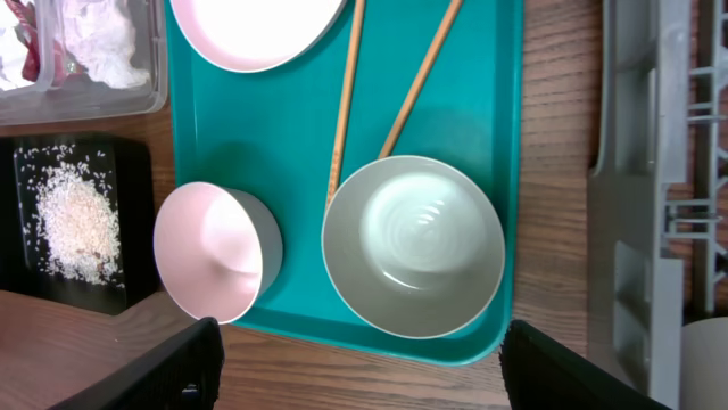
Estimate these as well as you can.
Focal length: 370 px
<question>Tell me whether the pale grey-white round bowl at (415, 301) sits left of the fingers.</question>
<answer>No.</answer>
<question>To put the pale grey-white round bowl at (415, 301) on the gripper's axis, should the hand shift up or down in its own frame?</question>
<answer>Down.</answer>
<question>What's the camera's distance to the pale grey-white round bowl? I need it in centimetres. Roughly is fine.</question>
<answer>About 27 centimetres.</answer>
